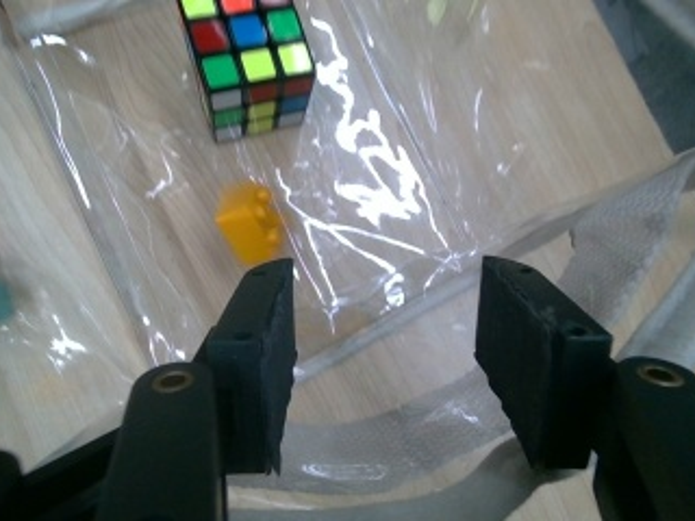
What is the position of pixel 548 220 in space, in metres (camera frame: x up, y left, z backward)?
(0.026, -0.131, -0.308)

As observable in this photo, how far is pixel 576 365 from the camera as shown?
0.07m

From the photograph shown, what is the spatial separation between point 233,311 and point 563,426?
5.6cm

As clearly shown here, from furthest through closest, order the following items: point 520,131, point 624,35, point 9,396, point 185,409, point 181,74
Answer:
point 624,35 > point 520,131 > point 181,74 > point 9,396 > point 185,409

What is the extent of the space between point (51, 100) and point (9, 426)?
17.4 centimetres

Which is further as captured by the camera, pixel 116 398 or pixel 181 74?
pixel 181 74

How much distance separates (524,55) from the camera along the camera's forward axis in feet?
1.07

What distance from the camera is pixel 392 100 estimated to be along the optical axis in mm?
301

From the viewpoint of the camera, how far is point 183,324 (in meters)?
0.26

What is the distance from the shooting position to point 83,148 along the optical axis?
261 mm

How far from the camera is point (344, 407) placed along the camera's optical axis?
26.7cm

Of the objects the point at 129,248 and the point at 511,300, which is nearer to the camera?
the point at 511,300

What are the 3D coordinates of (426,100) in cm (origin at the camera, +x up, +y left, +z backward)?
(10.3, -5.1, -30.6)

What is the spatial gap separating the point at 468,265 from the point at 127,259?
0.650 feet

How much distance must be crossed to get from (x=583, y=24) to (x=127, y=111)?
1.042 feet

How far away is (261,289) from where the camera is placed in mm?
91

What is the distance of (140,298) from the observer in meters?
0.26
